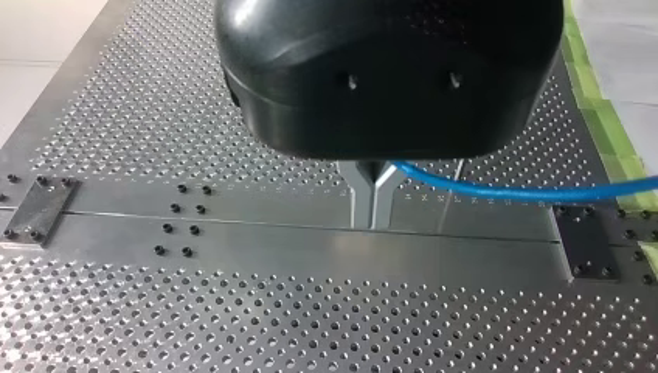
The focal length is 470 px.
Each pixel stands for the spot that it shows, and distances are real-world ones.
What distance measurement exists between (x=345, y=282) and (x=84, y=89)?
0.497 meters

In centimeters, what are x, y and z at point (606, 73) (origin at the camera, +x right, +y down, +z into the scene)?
(42.7, -20.0, 74.4)

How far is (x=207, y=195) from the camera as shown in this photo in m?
0.575

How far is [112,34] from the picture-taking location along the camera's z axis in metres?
0.791

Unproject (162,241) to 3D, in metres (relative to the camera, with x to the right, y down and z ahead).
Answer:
(-0.193, 0.046, 0.531)

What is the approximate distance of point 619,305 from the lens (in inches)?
19.18

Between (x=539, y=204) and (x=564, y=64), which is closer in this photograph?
(x=539, y=204)

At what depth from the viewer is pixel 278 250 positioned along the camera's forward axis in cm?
52.5

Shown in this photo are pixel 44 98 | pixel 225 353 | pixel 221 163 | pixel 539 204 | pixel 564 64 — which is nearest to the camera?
pixel 225 353

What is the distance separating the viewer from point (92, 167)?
0.602 metres

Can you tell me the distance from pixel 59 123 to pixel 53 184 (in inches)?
4.70

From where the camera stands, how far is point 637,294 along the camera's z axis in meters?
0.496

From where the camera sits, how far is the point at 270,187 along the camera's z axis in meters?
0.584

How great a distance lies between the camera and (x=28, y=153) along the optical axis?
61.6cm

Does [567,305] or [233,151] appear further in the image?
[233,151]

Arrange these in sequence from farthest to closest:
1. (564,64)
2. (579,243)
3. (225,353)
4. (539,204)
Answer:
(564,64) → (539,204) → (579,243) → (225,353)

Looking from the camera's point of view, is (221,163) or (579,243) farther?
(221,163)

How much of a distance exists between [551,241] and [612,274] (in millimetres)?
68

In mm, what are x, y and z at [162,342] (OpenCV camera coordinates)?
(-166, 137, 457)

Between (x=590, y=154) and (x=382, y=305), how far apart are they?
364 millimetres

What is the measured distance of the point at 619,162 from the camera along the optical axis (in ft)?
2.030

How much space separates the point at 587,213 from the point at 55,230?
61.5 cm

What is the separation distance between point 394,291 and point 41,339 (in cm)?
35.1
